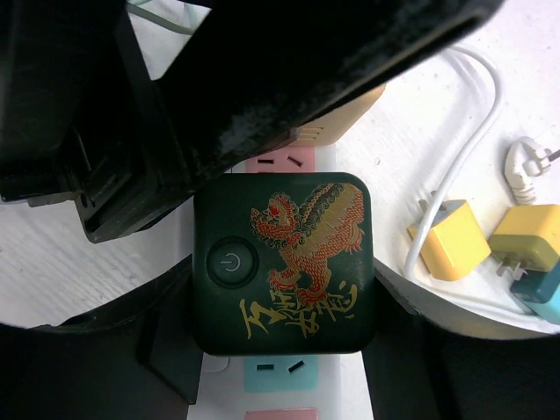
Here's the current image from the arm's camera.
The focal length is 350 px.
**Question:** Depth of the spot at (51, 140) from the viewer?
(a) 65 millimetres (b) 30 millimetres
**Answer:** (a) 65 millimetres

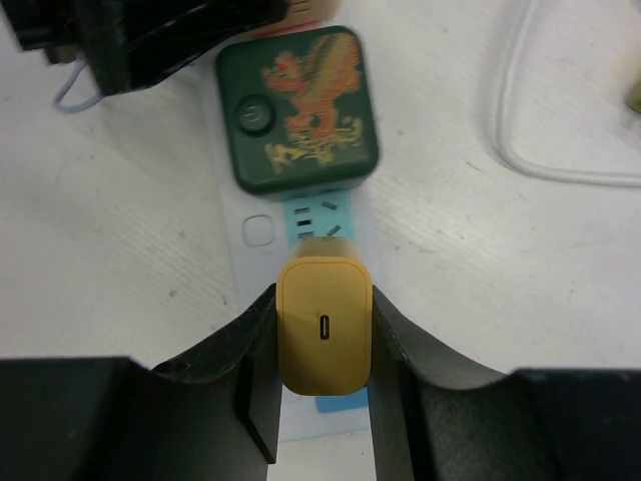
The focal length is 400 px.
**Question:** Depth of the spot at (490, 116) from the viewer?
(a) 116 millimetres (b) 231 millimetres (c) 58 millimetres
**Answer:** (b) 231 millimetres

